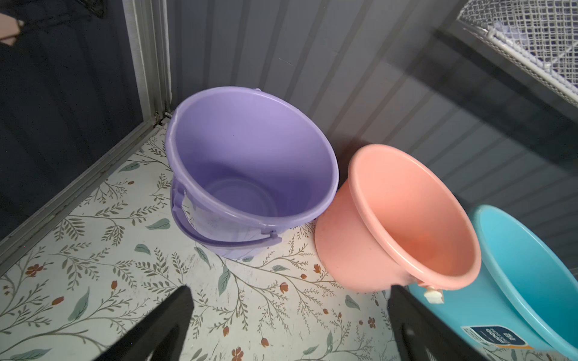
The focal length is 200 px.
* **tool tip to the light blue bucket located at [516, 309] (centimeters):** 35.2
* **tool tip to the purple bucket located at [253, 163] (centimeters):** 30.6
